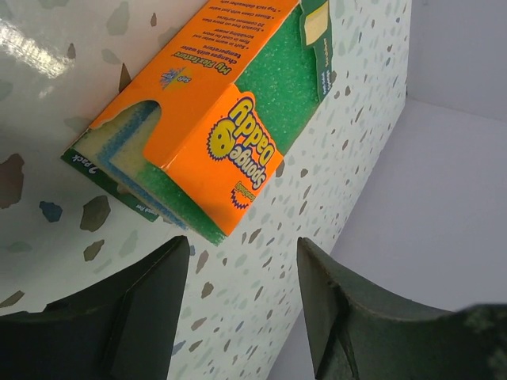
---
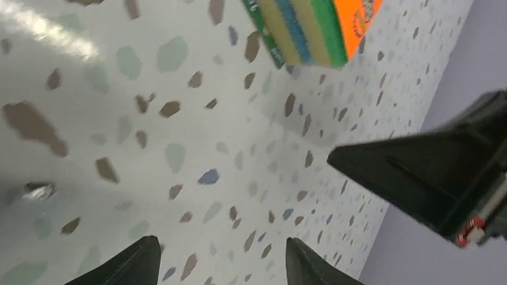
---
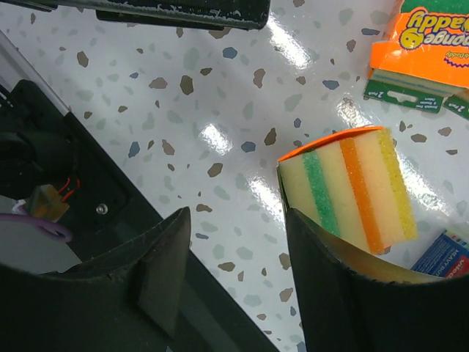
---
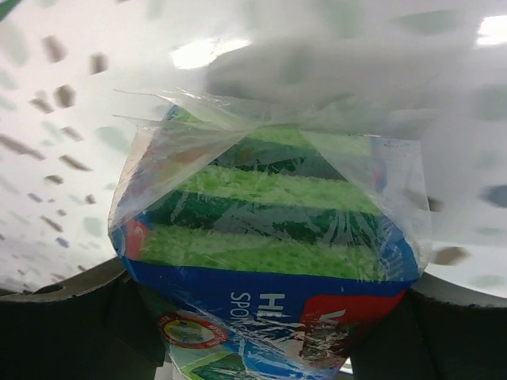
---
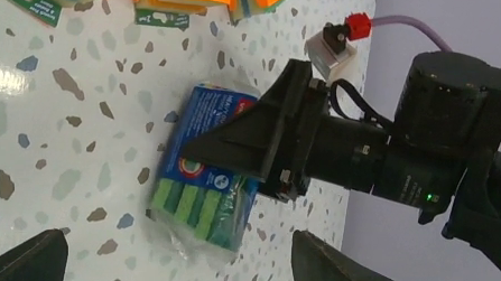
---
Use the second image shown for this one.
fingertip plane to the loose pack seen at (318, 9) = 121 mm
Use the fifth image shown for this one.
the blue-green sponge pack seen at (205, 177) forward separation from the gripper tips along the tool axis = 156 mm
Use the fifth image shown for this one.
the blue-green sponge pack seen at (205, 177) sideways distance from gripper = 13 mm right
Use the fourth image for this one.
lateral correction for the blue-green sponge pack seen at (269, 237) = 4 mm right
